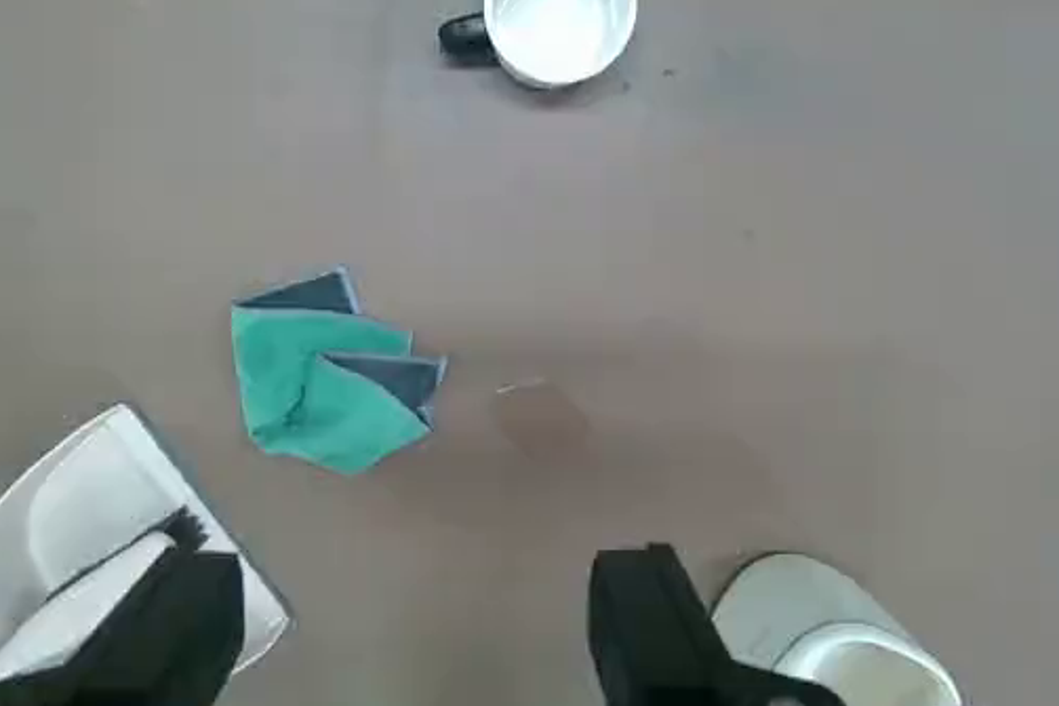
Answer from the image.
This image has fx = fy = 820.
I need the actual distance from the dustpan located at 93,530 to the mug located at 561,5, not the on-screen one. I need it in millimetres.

Straight line: 544 millimetres.

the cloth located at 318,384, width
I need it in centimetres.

Looks like 13.9 centimetres.

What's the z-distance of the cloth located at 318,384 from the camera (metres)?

Its depth is about 0.620 metres.

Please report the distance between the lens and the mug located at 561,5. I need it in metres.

That's 0.578 metres.

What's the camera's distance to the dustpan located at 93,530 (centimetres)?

Depth: 65.2 centimetres.

